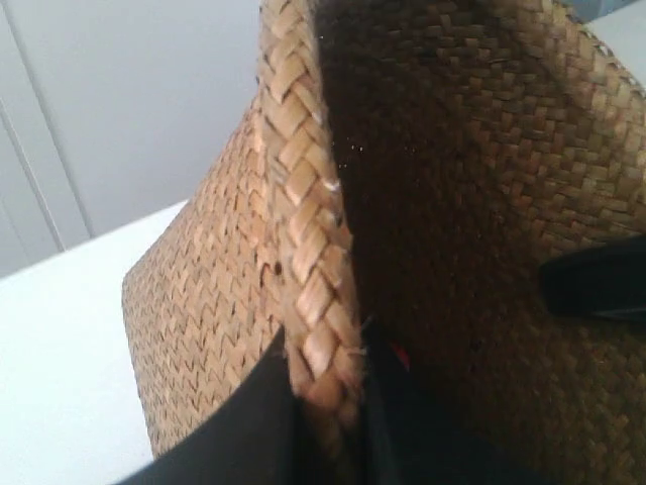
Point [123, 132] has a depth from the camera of 0.630 meters.
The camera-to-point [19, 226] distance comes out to 0.606 meters.
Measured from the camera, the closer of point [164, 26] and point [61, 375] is point [61, 375].
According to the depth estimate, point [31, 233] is 0.618 meters from the camera.
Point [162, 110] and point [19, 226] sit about 0.221 meters from each other.
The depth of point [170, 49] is 0.614 meters.
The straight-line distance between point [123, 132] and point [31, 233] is 0.167 meters.
